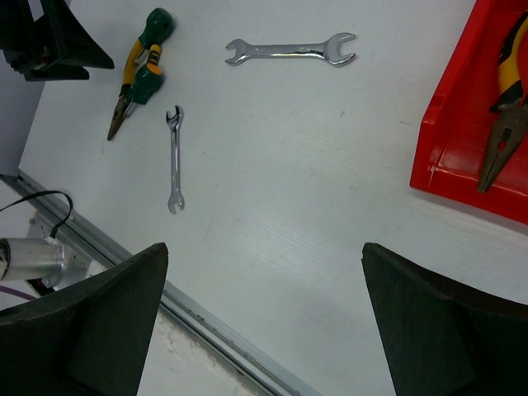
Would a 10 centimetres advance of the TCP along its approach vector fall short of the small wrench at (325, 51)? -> Yes.
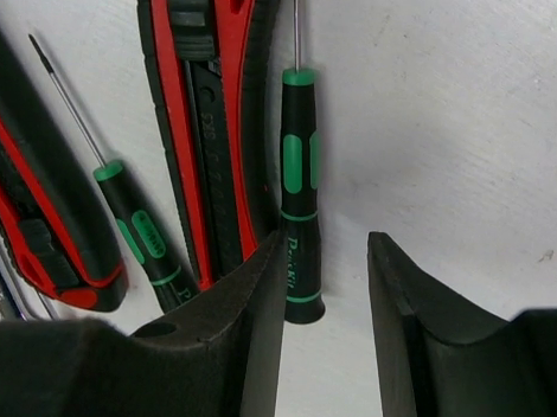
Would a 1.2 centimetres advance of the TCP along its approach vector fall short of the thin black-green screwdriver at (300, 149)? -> Yes.
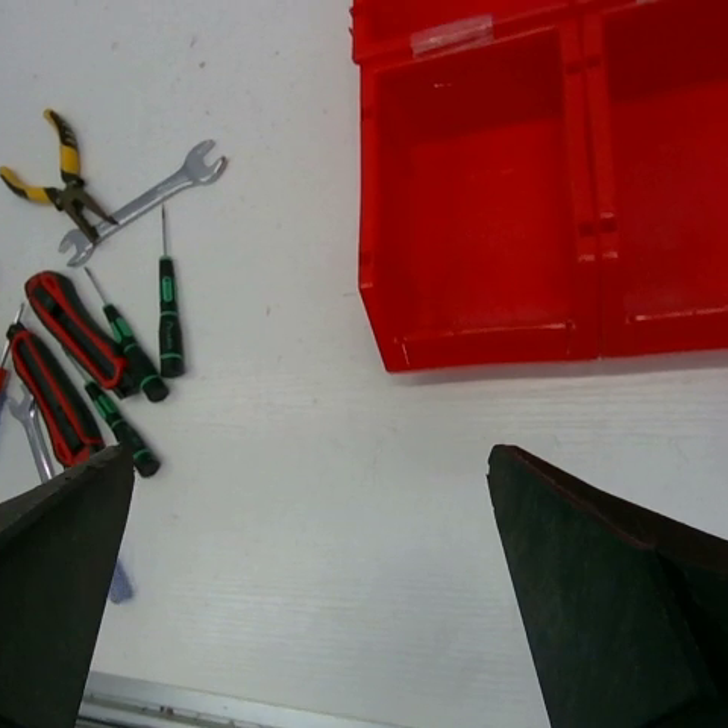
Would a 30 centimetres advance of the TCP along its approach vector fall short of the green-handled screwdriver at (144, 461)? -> No.
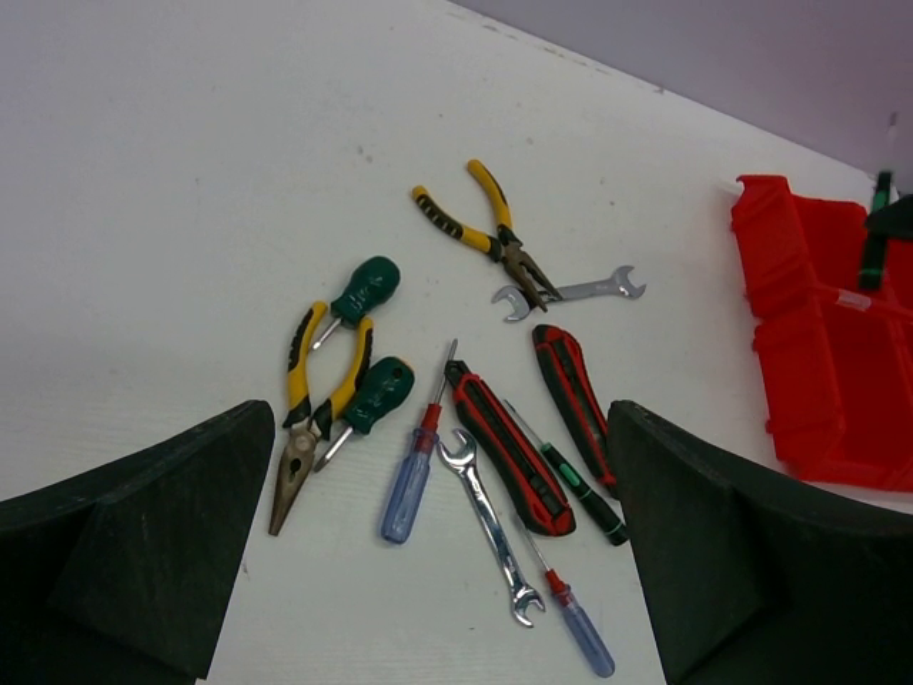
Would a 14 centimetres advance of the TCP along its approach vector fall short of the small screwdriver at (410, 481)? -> No.
